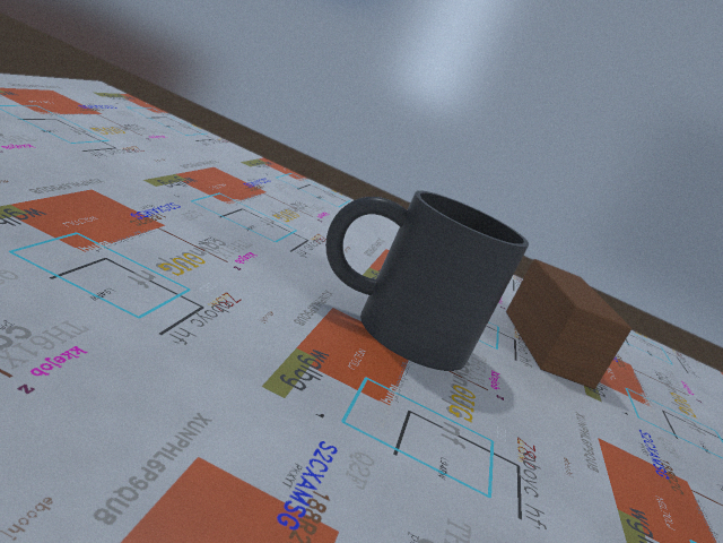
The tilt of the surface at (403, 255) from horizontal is 90°.
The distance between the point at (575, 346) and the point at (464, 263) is 5.0 in.
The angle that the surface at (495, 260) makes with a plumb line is 0°.
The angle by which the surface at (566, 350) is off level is 90°.
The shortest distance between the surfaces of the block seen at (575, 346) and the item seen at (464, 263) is 2.4 in.
